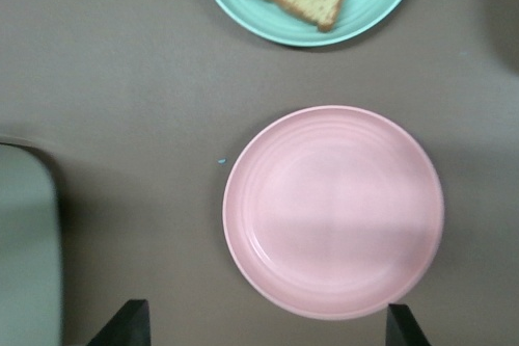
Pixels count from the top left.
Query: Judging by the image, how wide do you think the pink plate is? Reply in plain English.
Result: About 20.2 cm.
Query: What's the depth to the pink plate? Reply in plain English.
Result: Close to 38.7 cm.
